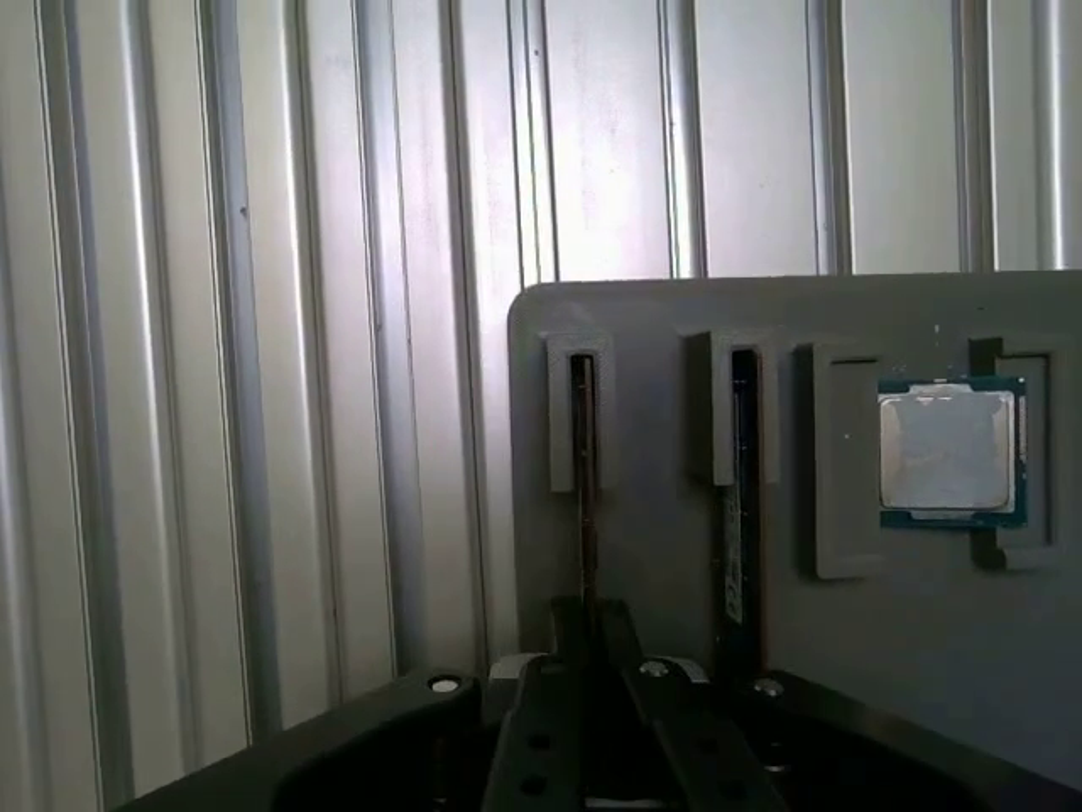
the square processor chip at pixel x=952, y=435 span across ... 1.3 inches
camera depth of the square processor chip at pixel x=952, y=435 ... 6.2 inches
